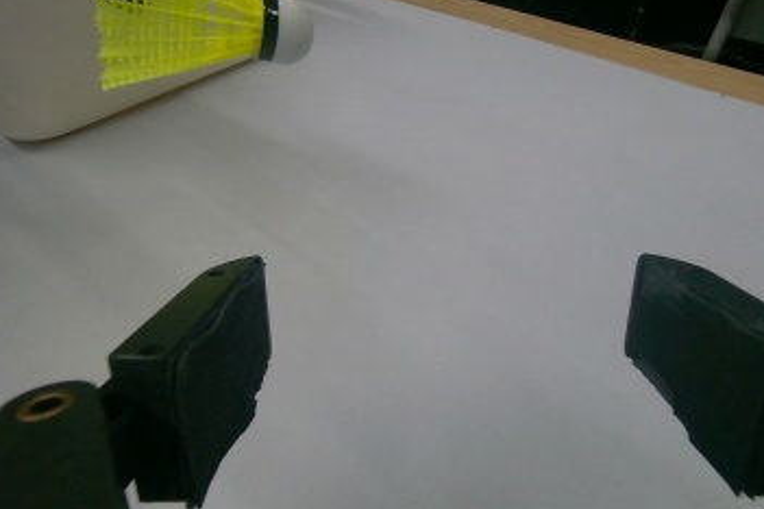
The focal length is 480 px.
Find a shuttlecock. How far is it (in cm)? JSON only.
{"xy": [173, 31], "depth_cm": 17.2}
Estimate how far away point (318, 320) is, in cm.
21.4
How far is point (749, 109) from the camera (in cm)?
33.4
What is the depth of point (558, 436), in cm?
17.7
